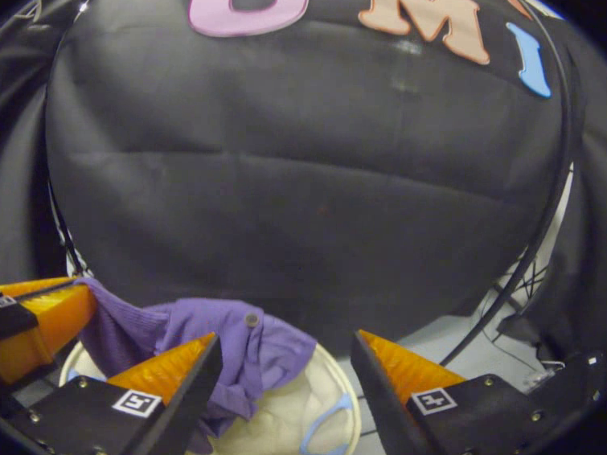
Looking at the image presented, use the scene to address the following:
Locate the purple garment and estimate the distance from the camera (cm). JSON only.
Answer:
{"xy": [238, 349], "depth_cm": 35.8}

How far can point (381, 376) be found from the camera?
0.093 metres

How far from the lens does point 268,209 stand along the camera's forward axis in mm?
507

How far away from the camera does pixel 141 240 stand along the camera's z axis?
0.485 m

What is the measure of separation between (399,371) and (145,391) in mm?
111

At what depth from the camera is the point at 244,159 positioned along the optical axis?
0.443 metres

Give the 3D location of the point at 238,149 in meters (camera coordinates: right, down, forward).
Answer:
(-0.114, -0.158, 0.431)

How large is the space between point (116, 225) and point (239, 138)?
342 mm

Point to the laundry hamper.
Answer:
(285, 452)

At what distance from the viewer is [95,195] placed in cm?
40.6

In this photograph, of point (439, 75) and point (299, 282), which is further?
point (299, 282)

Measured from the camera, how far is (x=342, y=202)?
516mm

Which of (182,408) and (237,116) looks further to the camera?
(237,116)

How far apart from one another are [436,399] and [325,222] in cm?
48.1

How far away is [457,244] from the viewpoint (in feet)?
1.992

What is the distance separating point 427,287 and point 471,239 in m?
0.211

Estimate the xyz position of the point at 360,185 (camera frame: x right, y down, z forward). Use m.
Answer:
(0.114, -0.095, 0.500)

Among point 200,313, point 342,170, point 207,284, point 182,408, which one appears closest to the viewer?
point 182,408

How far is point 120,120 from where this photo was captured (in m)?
0.341
